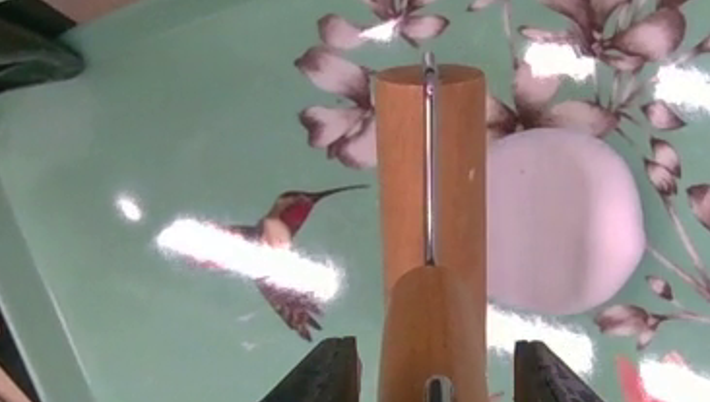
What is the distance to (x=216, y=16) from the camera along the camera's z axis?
0.32m

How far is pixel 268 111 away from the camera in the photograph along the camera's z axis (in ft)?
1.05

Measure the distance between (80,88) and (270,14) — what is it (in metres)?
0.09

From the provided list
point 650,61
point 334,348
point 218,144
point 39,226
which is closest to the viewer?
point 334,348

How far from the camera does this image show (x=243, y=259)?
1.099 feet

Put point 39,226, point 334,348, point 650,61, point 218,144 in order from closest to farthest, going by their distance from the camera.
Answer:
1. point 334,348
2. point 650,61
3. point 218,144
4. point 39,226

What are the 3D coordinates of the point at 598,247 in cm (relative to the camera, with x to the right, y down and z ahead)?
(8.5, 1.6, 28.7)

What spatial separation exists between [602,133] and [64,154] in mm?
210

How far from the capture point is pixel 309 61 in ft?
1.02

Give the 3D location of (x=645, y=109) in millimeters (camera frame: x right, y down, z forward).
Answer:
(99, -31, 279)

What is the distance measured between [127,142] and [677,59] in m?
0.21

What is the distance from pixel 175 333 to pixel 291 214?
73mm

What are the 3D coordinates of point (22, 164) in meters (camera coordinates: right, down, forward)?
(-0.133, -0.015, 0.357)

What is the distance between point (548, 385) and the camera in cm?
11.5

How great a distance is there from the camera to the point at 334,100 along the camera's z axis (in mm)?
311

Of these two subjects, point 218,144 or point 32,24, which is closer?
point 32,24

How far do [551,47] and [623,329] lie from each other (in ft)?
0.34

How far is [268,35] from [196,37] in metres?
0.03

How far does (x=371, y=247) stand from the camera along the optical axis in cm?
31.6

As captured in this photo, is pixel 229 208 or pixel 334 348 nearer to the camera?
pixel 334 348

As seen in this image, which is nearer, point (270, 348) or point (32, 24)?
point (32, 24)

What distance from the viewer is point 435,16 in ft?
0.96

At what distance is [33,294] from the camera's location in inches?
14.38
